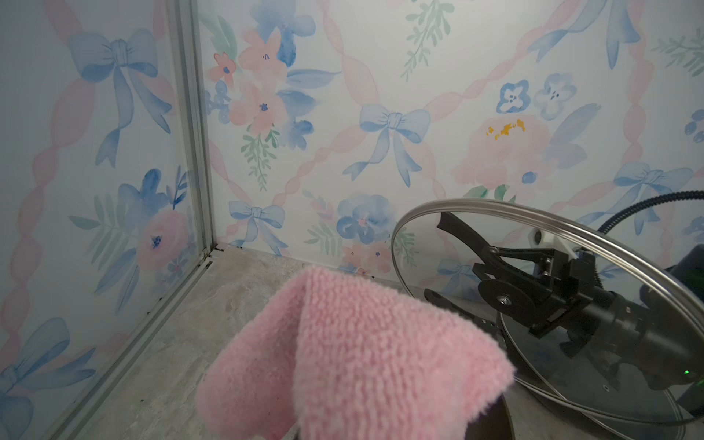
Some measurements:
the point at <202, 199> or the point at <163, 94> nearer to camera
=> The point at <163, 94>
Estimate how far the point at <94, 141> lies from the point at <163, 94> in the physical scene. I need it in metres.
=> Roughly 0.15 m
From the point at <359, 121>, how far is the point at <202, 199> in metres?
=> Roughly 0.41 m
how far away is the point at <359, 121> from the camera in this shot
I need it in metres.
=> Roughly 0.51 m
